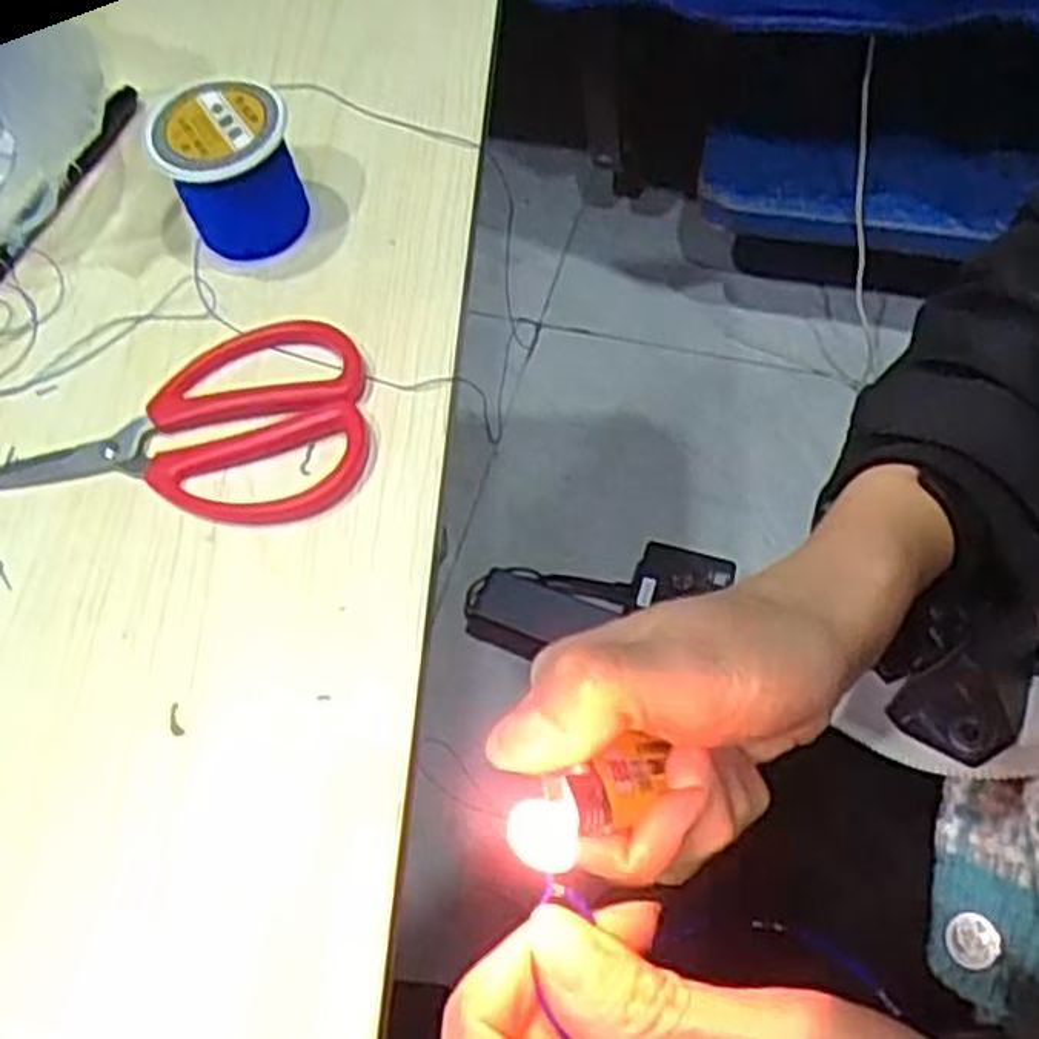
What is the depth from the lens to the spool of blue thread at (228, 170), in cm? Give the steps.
Opposite edges: (203, 80), (250, 262)
Actual size parallel to the image plane: about 7.7 cm
Size in the image = sqrt((250 - 203)^2 + (262 - 80)^2) = 188 px
Focal length: about 1030 px
Distance = focal length * actual size / size in the image = 1030 * 7.7 / 188 = 42.2 cm
